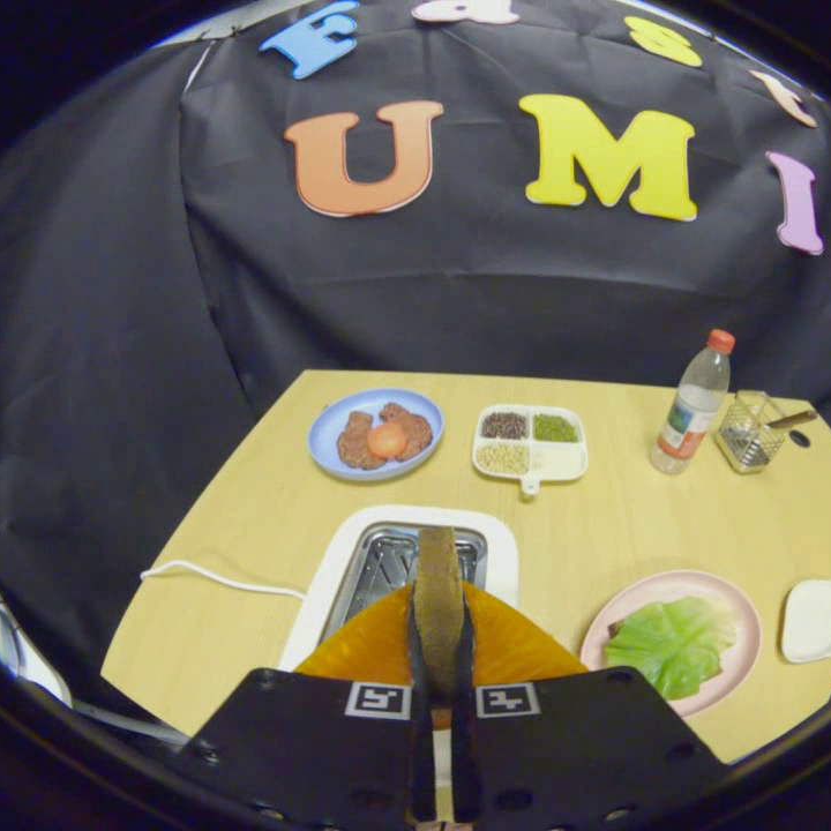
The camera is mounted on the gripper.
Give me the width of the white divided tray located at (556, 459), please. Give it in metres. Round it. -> Roughly 0.16 m.
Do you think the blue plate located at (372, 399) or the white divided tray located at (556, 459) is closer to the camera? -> The white divided tray.
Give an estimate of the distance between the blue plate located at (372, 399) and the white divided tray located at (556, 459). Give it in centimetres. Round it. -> Somewhere around 32 cm.
